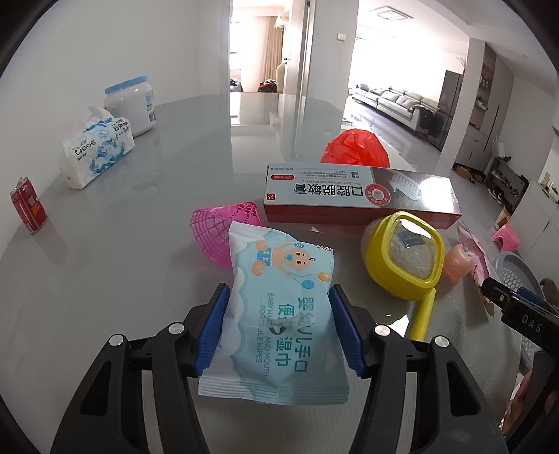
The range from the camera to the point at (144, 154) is 13.5 in.
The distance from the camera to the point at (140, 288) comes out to 6.1 in.
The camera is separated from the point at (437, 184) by 7.2 in.
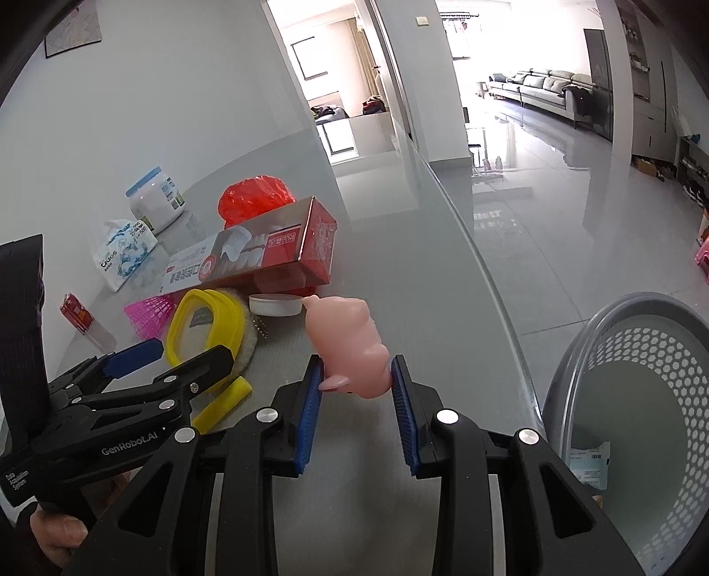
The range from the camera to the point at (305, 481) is 4.9 in.
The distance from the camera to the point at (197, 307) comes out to 7.1 in.
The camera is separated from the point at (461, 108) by 63.8 in.
